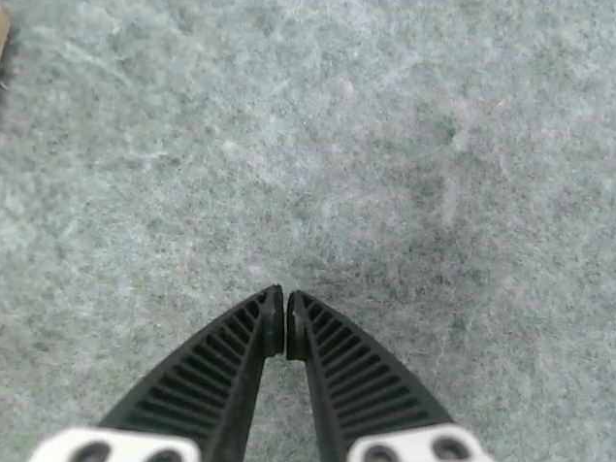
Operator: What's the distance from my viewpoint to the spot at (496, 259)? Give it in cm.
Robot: Approximately 17.8 cm.
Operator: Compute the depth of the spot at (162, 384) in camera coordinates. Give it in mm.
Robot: Maybe 89 mm.
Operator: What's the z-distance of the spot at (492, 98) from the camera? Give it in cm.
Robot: It's roughly 19.1 cm from the lens.
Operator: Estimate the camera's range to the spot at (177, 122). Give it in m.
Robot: It's about 0.163 m away.
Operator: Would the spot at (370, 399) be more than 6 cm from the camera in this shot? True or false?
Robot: True
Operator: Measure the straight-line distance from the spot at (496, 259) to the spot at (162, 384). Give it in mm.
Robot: It's about 140 mm.
